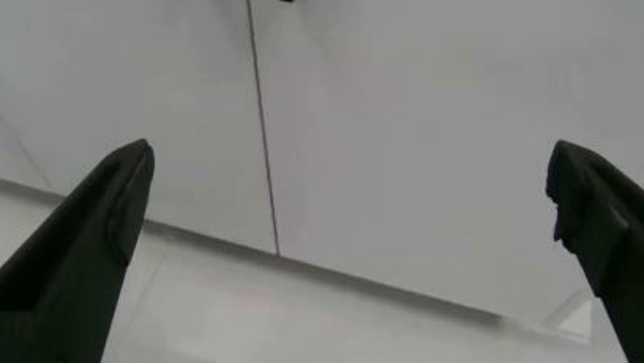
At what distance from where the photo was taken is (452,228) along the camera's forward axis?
0.574 meters

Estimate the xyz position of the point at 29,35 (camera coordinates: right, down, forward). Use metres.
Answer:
(-0.312, -0.155, 0.539)

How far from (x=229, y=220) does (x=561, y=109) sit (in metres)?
0.479

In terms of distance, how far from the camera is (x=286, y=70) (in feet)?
1.500

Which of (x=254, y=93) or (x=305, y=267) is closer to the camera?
(x=254, y=93)

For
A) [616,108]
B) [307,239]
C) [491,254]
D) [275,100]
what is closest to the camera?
[616,108]

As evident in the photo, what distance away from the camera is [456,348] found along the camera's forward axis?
767 mm

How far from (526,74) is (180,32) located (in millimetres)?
296

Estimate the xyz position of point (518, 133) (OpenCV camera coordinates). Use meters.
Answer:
(0.164, -0.040, 0.432)

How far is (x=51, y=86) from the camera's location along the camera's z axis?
0.609 metres

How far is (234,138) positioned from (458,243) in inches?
11.09

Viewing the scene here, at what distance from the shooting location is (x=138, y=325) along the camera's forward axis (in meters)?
0.801

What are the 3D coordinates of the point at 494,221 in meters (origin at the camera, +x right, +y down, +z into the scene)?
(0.179, 0.042, 0.539)

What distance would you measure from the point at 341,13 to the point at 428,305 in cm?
54.1

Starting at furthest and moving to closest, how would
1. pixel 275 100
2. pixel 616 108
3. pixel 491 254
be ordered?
1. pixel 491 254
2. pixel 275 100
3. pixel 616 108

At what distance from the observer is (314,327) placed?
791 mm

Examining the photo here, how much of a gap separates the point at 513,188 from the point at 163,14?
358mm

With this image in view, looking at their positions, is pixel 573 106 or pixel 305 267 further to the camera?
pixel 305 267

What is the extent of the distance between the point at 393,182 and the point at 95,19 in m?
0.335

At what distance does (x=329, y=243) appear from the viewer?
69.8cm

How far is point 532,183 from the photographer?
0.477 meters

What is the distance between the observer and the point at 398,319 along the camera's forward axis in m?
0.791

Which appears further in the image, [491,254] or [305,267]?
[305,267]
